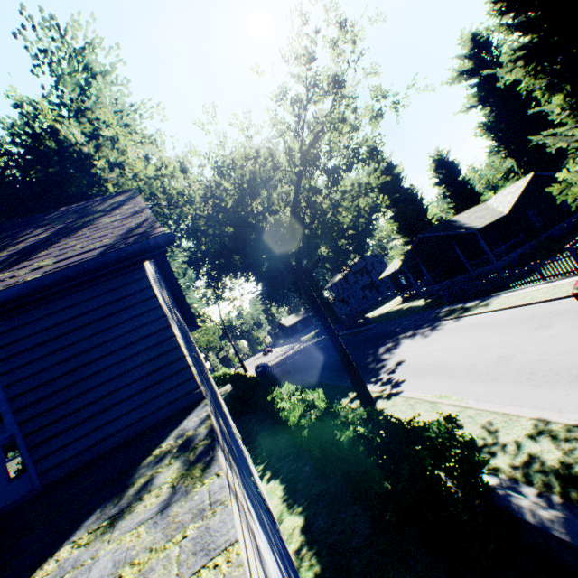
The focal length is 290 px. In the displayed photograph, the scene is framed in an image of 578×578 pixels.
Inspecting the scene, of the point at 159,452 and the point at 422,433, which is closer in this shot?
the point at 159,452

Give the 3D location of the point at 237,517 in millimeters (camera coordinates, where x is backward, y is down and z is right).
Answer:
(-1933, 1531, -341)

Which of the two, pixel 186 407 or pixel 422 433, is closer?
pixel 186 407

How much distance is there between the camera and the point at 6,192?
42.0 feet

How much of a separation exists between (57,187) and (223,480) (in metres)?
16.9

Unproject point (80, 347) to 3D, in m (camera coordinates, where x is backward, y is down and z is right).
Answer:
(-3.95, 0.80, -2.85)

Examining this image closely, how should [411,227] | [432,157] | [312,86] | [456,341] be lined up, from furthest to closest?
[432,157] > [411,227] > [456,341] > [312,86]

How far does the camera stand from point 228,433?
5.42 m

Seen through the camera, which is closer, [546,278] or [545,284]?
[545,284]

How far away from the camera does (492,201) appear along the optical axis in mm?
31109

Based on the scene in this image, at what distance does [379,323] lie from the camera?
32.9 metres

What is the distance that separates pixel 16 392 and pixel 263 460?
38.3 feet

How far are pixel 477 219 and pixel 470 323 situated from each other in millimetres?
15534

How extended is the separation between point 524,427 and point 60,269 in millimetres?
9852

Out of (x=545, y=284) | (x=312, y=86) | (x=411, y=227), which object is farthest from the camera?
(x=411, y=227)

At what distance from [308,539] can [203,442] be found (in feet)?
20.9

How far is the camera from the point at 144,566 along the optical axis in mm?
1723

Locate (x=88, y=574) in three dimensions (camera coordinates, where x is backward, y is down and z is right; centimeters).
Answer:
(-185, 183, -128)

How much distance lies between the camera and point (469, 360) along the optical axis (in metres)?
12.1

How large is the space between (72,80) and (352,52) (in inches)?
660

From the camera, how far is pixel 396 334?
76.8 ft

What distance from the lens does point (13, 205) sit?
42.5 feet

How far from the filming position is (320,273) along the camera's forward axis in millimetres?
55094
